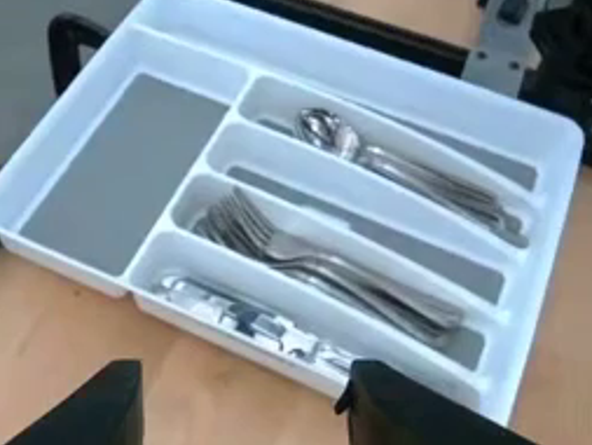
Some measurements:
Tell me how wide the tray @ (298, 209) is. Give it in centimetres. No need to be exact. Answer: 40 cm
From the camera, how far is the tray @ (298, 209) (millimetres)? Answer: 560 mm
